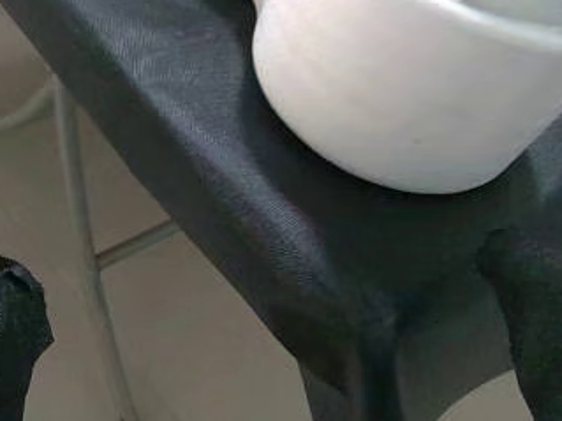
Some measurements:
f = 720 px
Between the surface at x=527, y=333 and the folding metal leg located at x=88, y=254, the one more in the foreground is the surface at x=527, y=333.
